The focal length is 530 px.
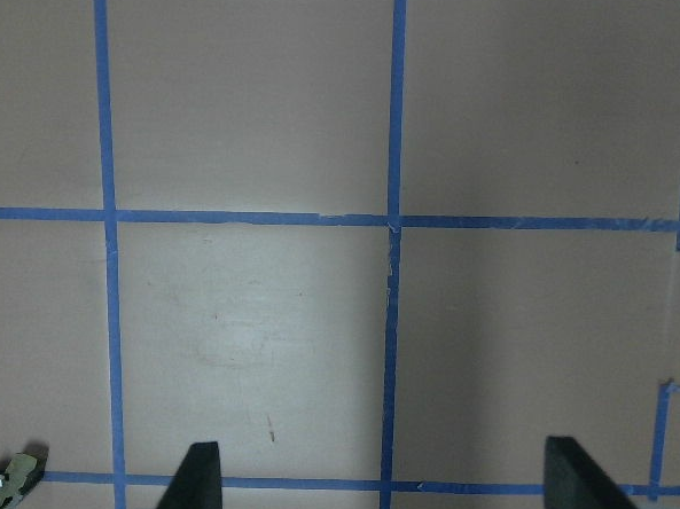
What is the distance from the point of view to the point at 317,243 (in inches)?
17.79

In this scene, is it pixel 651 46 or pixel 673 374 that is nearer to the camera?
pixel 651 46

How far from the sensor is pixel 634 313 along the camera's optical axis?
17.99 inches

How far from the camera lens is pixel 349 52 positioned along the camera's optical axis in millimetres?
432

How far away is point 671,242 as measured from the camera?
44.9 centimetres

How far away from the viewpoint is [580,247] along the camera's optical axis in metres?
0.45

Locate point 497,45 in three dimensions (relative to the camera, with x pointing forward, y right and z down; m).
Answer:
(0.430, 0.126, -0.168)

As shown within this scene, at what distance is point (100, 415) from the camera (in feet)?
1.55

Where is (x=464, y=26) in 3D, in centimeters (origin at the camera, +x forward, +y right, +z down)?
(42.8, 10.0, -18.2)

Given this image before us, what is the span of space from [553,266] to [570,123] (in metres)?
0.12

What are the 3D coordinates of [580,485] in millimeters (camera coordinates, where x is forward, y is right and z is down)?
(123, 56, 54)

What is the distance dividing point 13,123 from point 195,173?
15.7 centimetres

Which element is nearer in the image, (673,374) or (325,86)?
(325,86)

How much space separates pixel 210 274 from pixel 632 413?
39.0 centimetres

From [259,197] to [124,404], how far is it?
0.22 m

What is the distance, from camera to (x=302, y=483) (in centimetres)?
48.0

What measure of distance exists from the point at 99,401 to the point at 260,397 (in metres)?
0.14

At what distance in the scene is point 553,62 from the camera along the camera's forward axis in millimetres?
432

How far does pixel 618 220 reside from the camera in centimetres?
44.7

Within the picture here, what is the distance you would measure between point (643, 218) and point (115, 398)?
482mm
